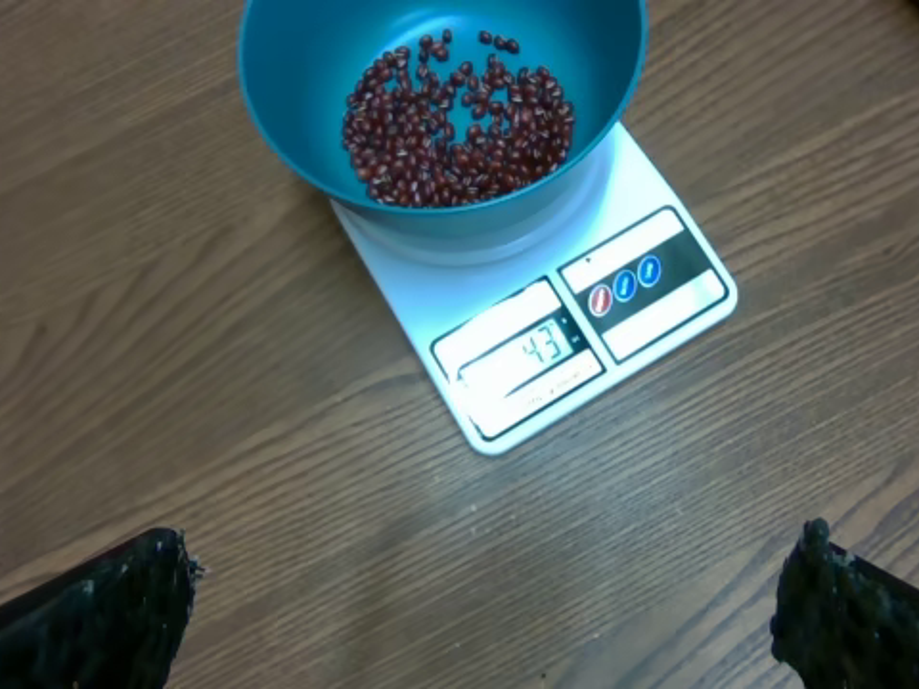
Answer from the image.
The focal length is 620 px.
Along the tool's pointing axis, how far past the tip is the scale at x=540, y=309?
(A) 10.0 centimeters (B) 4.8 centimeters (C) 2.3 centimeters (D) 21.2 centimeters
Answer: D
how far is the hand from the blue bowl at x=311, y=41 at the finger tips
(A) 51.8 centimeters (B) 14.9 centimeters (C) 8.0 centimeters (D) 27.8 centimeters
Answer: D
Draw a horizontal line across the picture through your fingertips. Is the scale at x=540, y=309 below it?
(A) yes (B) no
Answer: B
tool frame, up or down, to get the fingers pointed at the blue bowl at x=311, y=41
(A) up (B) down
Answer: A
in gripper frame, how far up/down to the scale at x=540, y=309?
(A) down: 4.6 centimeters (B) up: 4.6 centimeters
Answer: A
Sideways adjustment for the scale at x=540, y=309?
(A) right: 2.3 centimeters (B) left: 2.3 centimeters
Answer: A
